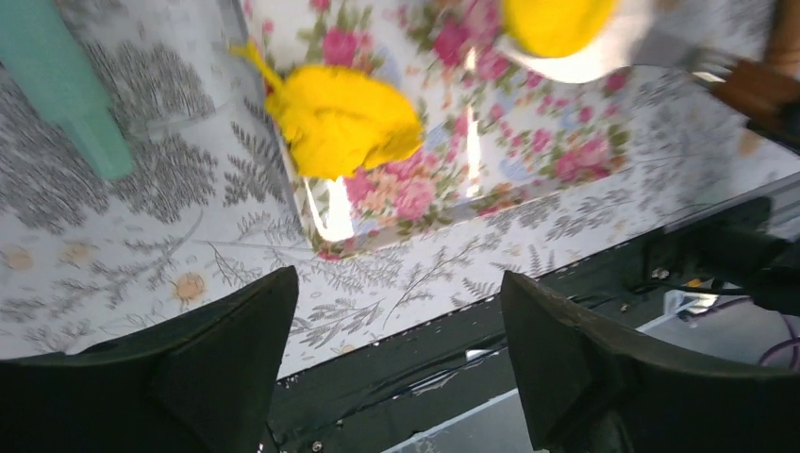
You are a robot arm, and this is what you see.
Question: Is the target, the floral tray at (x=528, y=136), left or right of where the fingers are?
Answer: I'm going with right.

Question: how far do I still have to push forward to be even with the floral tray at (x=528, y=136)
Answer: Approximately 7.6 inches.

